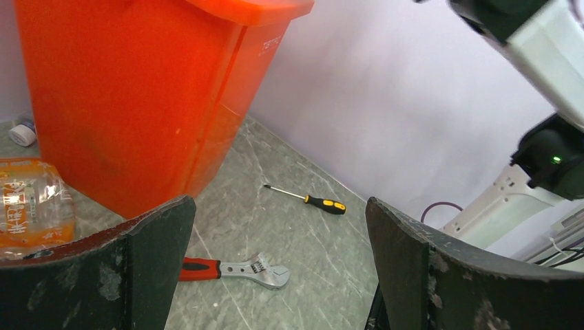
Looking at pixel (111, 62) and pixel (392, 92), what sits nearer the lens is pixel (111, 62).
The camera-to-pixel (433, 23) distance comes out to 63 cm.
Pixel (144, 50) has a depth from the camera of 30 cm.
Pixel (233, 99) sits 40 cm from the camera.
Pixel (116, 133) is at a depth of 38 cm.
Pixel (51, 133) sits 42 cm from the camera.
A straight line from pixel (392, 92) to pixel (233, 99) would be 46 cm long.
